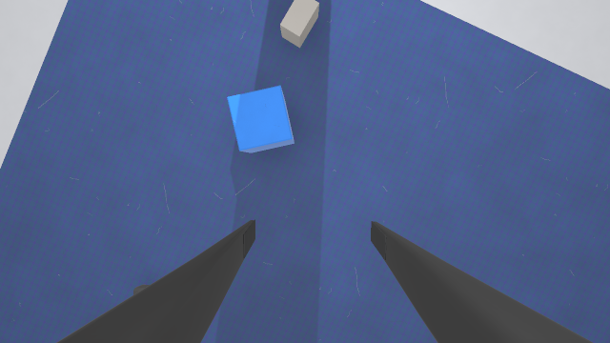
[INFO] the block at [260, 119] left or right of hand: Left
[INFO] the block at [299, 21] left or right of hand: Left
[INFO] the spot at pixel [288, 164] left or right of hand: Left
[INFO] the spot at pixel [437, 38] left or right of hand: Right
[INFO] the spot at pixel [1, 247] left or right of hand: Left
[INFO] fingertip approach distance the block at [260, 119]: 9 centimetres
